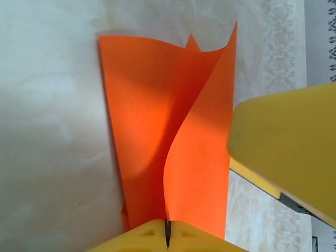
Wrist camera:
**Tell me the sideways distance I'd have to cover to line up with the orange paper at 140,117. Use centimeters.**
Left 1.1 cm

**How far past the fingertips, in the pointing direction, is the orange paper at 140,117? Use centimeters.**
2.0 cm

